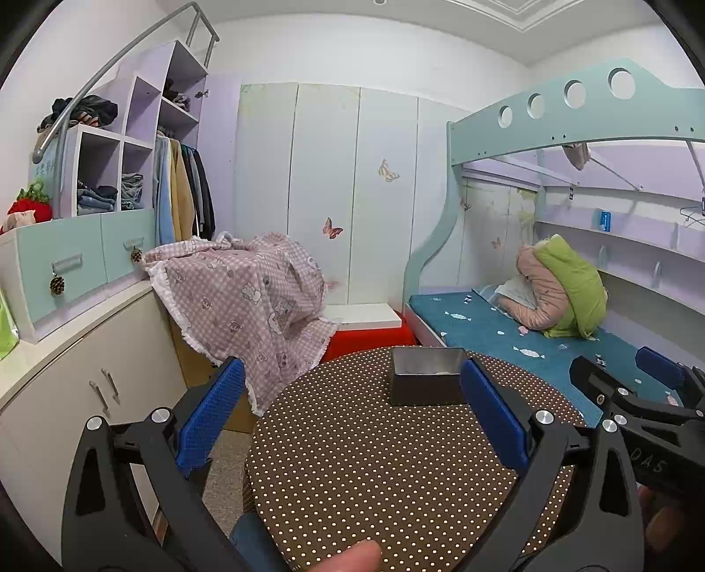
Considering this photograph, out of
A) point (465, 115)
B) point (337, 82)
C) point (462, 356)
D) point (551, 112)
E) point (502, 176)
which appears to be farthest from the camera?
point (502, 176)

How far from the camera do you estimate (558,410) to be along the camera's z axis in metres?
0.348

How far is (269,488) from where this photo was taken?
247 millimetres

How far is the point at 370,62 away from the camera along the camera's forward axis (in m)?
1.367

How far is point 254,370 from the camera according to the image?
0.937m

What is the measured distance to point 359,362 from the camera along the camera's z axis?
55.8 cm

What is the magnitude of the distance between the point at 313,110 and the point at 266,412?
1.647 meters

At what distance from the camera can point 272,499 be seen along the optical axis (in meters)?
0.232

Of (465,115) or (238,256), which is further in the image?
(465,115)

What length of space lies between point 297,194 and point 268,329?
93.9cm

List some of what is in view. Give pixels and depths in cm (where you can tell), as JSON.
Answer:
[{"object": "pink checked cloth", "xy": [247, 299], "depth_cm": 90.3}, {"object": "brown polka-dot cloth", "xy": [375, 462], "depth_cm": 30.4}, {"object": "dark metal box", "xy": [425, 383], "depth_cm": 40.4}, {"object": "white cabinet", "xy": [88, 374]}]

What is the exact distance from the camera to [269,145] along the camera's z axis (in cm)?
143.8

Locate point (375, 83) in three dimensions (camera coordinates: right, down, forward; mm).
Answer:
(145, -1309, 1416)

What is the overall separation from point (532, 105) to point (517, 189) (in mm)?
1045

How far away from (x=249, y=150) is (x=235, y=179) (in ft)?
0.647

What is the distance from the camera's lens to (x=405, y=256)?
1762 millimetres

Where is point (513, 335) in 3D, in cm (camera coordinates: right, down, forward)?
(85.2, 27.8, 124.2)

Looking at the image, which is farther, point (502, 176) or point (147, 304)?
point (502, 176)
